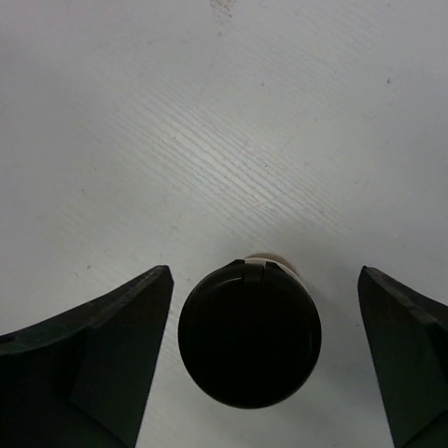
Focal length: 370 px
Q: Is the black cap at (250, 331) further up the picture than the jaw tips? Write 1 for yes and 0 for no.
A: 0
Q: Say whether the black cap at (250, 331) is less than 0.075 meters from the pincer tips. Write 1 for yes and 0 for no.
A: 1
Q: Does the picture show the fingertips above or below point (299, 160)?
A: below
